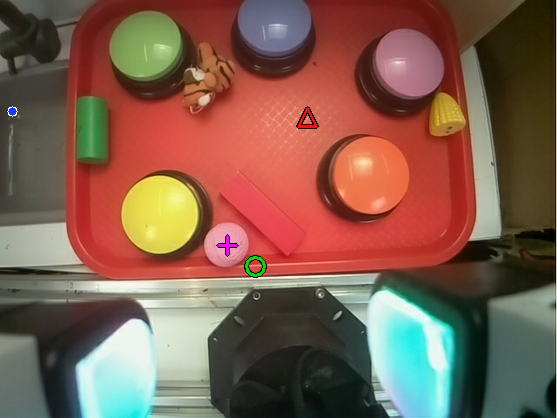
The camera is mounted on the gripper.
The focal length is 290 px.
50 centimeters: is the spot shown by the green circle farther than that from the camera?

Nope

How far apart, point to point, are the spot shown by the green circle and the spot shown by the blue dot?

Roughly 31.9 centimeters

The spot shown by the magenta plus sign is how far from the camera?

Roughly 26.0 centimeters

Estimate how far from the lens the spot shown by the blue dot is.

Roughly 29.2 centimeters

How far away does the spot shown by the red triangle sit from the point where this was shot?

Roughly 29.2 centimeters

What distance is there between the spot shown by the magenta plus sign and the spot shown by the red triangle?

Roughly 15.1 centimeters

